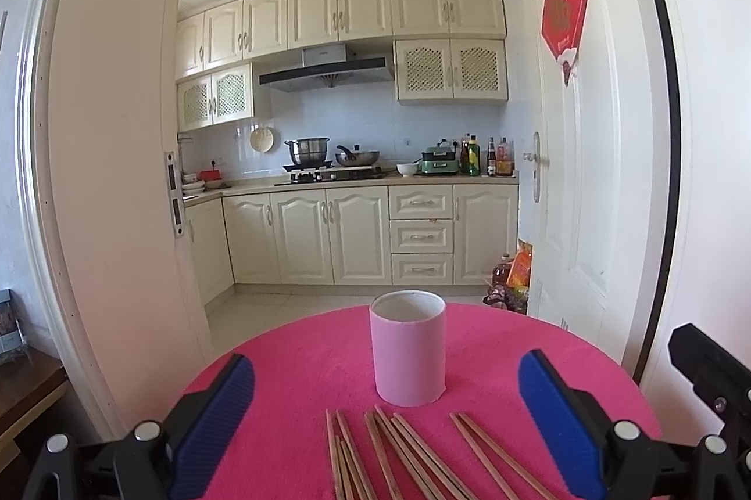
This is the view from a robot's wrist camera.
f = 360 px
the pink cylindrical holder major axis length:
12.6 cm
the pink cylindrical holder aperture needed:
7.5 cm
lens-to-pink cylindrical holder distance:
34.2 cm
